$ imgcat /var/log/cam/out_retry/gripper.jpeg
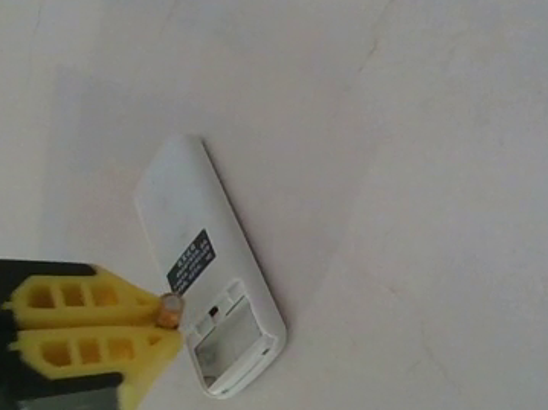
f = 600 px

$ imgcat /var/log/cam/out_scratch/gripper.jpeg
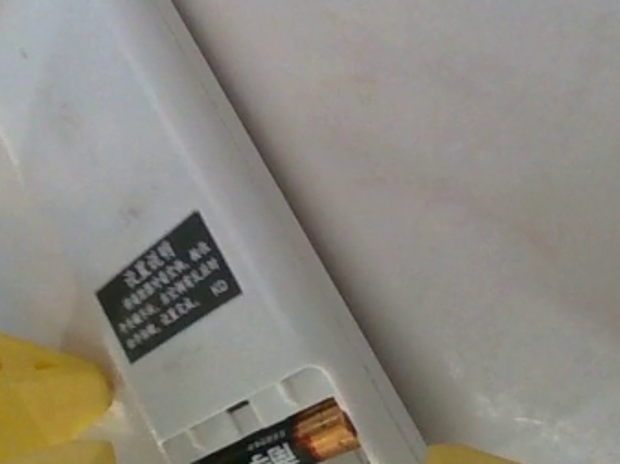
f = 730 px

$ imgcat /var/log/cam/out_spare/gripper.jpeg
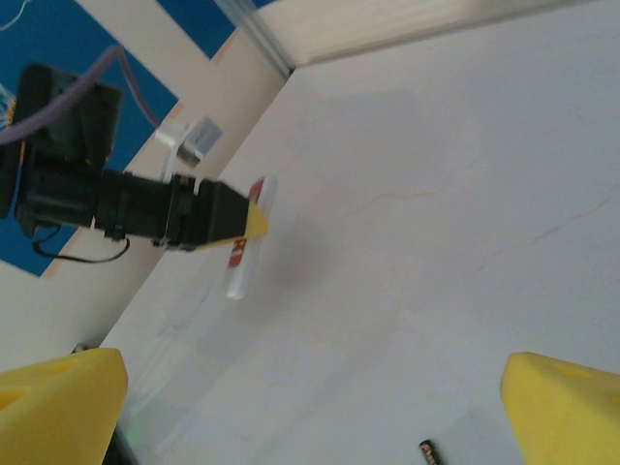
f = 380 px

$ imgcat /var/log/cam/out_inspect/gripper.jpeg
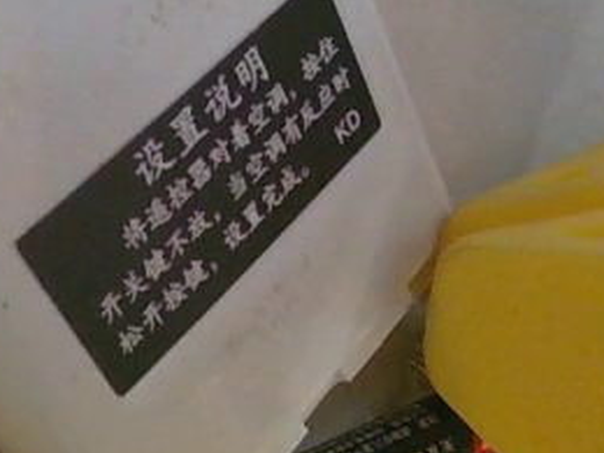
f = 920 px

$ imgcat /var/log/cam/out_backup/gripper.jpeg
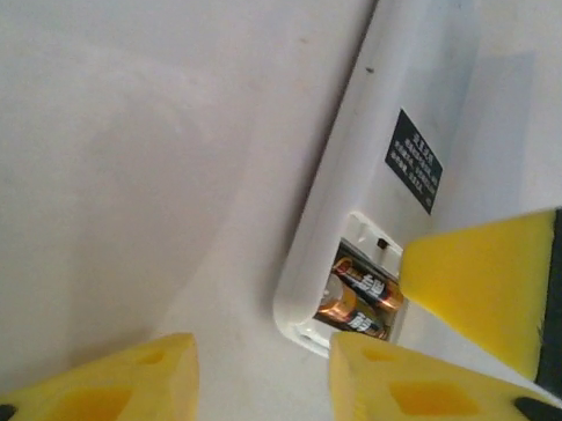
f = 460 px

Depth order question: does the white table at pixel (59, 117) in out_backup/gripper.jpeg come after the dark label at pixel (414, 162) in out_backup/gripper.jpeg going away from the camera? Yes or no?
no
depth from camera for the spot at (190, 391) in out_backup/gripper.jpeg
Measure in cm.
9.1cm
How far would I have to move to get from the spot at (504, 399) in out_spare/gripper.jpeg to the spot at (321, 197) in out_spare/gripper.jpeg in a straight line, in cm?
44.0cm
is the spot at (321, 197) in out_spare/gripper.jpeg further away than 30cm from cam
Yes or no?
yes
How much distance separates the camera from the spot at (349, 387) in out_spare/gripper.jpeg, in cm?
34.2cm
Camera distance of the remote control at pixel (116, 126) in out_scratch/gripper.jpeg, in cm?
13.8cm
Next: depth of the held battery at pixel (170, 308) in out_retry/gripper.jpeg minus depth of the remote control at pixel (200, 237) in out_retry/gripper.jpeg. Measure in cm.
-5.1cm
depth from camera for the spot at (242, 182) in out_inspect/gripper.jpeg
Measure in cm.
7.8cm
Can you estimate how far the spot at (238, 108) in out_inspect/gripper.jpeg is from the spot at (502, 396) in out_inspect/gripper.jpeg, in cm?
3.5cm
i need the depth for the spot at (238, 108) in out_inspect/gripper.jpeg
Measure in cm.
7.6cm
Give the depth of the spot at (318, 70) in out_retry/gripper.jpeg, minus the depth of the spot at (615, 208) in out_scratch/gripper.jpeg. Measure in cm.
15.5cm
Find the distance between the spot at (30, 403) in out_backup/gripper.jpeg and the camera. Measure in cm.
6.4cm
